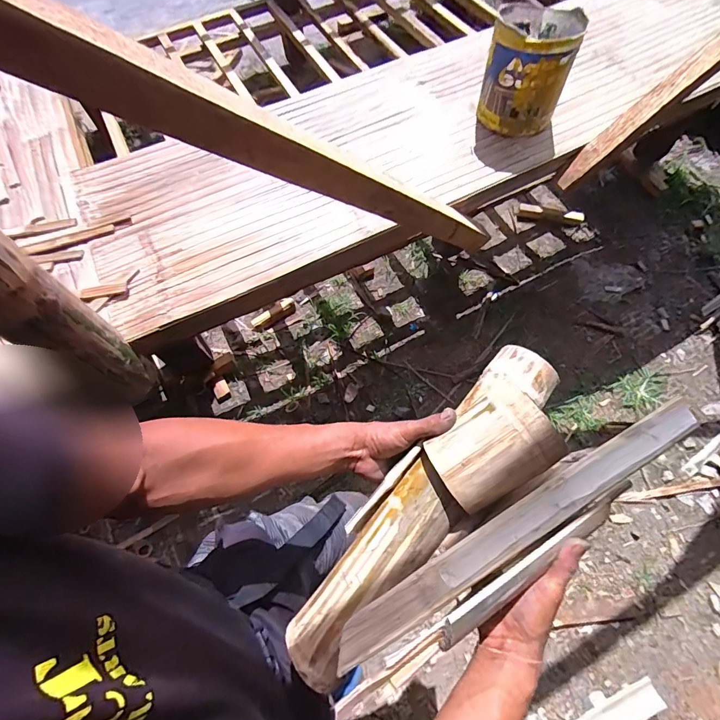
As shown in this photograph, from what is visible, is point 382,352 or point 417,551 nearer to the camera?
point 417,551

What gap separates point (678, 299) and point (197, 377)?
2.026m

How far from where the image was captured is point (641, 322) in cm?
166.0

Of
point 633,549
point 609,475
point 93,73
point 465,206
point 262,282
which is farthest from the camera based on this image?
point 633,549

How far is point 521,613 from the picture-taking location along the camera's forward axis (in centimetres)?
39.1

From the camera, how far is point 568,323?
5.321 ft

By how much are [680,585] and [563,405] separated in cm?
60.9

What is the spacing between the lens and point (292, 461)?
0.428 m

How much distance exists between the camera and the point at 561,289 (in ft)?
5.656

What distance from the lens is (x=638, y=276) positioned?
1.721 metres

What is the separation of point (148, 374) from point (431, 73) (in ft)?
3.332

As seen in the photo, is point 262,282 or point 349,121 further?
point 349,121

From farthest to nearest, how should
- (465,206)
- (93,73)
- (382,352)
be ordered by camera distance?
(382,352) > (465,206) > (93,73)

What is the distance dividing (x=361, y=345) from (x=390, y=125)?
0.883 m

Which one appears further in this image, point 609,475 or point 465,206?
point 465,206

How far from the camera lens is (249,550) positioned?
1.810 ft

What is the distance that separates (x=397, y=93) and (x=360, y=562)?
1068mm

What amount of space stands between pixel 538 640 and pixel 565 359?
1.366m

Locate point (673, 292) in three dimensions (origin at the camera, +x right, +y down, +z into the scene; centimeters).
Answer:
(137.2, -30.0, 172.5)

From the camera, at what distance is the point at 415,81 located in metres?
1.014

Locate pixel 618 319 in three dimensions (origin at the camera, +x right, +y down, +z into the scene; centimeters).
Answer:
(108.2, -17.3, 165.7)

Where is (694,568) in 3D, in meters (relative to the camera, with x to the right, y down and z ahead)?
(1.028, 0.637, 1.238)

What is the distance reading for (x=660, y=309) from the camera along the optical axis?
168.8cm
